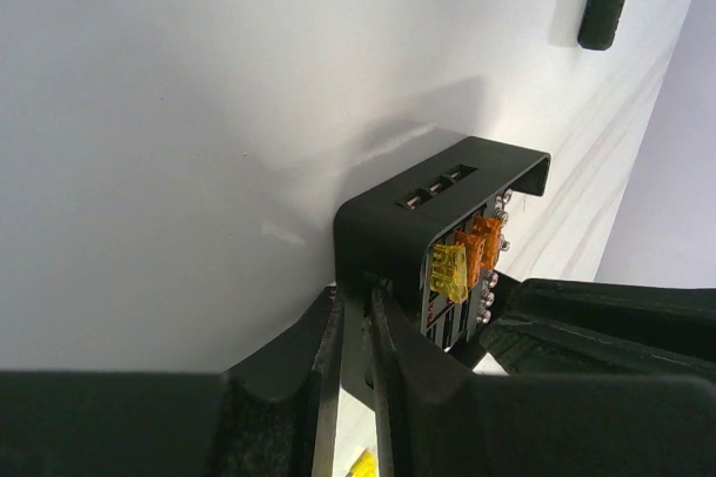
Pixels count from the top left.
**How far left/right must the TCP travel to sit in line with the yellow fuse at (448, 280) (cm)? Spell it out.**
Right three centimetres.

